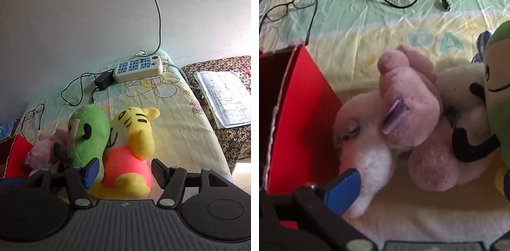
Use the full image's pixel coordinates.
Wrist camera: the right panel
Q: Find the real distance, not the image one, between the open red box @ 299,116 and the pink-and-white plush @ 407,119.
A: Estimated: 103 millimeters.
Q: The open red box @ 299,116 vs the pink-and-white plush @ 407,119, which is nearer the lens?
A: That's the pink-and-white plush.
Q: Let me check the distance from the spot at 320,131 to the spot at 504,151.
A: roughly 171 millimeters
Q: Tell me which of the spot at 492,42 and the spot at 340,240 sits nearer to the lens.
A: The closer one is the spot at 340,240.
